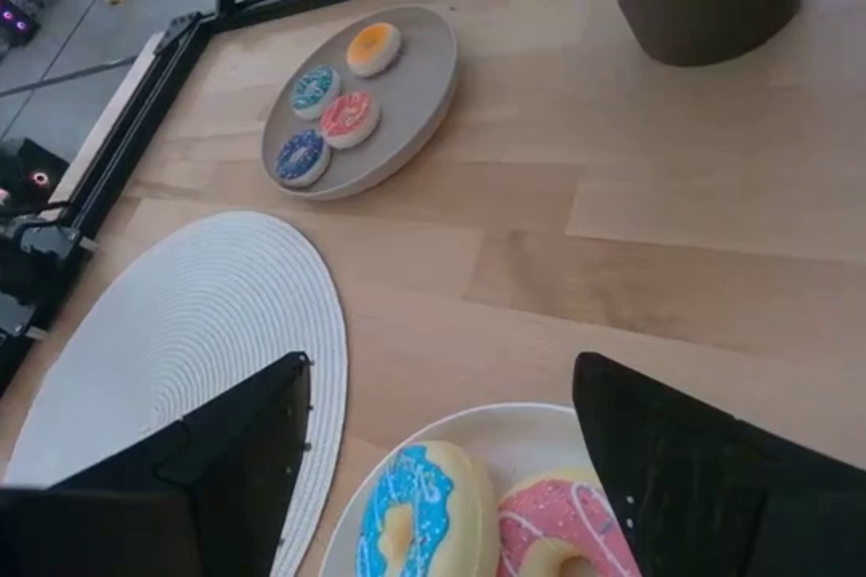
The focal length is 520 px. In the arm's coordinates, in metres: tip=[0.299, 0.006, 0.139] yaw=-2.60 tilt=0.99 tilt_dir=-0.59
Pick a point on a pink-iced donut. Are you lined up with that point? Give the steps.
Pink-iced donut: at (558, 523)
Going straight down, the gripper lands at: (625, 476)
Error right in the picture: about -0.021 m
Error up in the picture: about -0.020 m
Picture right, in the arm's axes = (cos(yaw), sin(yaw)) = (cos(-2.60), sin(-2.60)) = (-0.857, -0.516)
Picture up, in the arm's axes = (-sin(yaw), cos(yaw)) = (0.516, -0.857)
Move = error right * picture right + error up * picture up = -0.021 * (-0.857, -0.516) + (-0.020) * (0.516, -0.857) = (0.008, 0.028) m
Goal = tip + move = (0.299, 0.006) + (0.008, 0.028) = (0.307, 0.034) m
Distance to move = sqrt(0.008^2 + 0.028^2) = 0.029 m
Lined up (within 0.02 m)? 0.029 >= 0.02, so no
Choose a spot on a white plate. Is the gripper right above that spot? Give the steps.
White plate: at (523, 435)
Going straight down, the gripper lands at: (625, 476)
Error right in the picture: about -0.038 m
Error up in the picture: about 0.019 m
Picture right, in the arm's axes = (cos(yaw), sin(yaw)) = (cos(-2.60), sin(-2.60)) = (-0.857, -0.516)
Picture up, in the arm's axes = (-sin(yaw), cos(yaw)) = (0.516, -0.857)
Move = error right * picture right + error up * picture up = -0.038 * (-0.857, -0.516) + 0.019 * (0.516, -0.857) = (0.042, 0.003) m
Goal = tip + move = (0.299, 0.006) + (0.042, 0.003) = (0.341, 0.009) m
Distance to move = sqrt(0.042^2 + 0.003^2) = 0.042 m
Lined up (within 0.02 m)? 0.042 >= 0.02, so no
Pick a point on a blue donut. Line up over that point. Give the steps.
Blue donut: at (302, 151)
Going straight down, the gripper lands at: (625, 476)
Error right in the picture: about -0.196 m
Error up in the picture: about 0.264 m
Picture right, in the arm's axes = (cos(yaw), sin(yaw)) = (cos(-2.60), sin(-2.60)) = (-0.857, -0.516)
Picture up, in the arm's axes = (-sin(yaw), cos(yaw)) = (0.516, -0.857)
Move = error right * picture right + error up * picture up = -0.196 * (-0.857, -0.516) + 0.264 * (0.516, -0.857) = (0.304, -0.125) m
Goal = tip + move = (0.299, 0.006) + (0.304, -0.125) = (0.603, -0.119) m
Distance to move = sqrt(0.304^2 + (-0.125)^2) = 0.329 m
Lined up before moving (within 0.02 m)? 0.329 >= 0.02, so no
